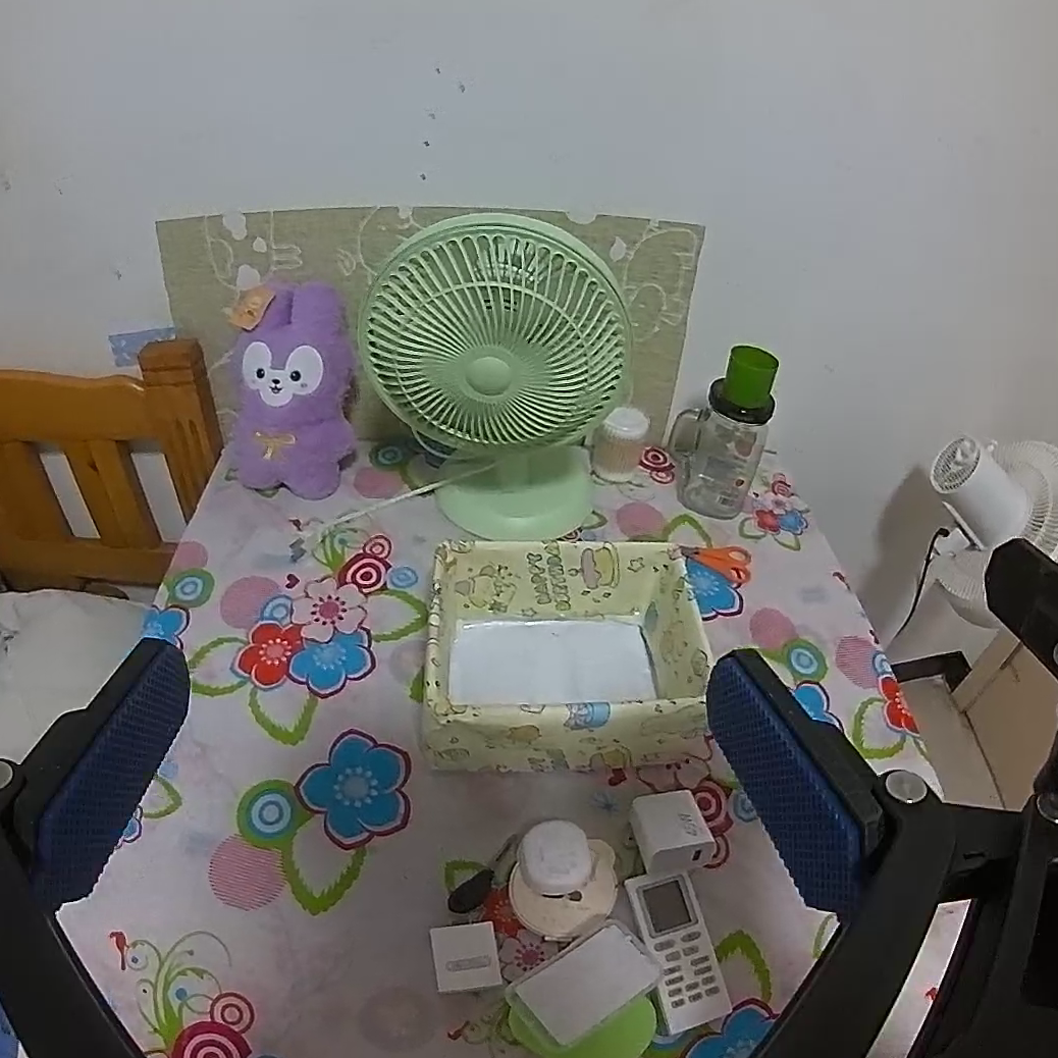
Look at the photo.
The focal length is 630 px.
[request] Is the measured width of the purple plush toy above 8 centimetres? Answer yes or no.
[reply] Yes
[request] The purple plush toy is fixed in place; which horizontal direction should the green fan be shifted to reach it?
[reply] Left
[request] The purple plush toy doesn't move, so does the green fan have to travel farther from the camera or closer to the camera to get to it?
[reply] Farther
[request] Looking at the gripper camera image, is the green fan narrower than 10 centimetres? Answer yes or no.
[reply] No
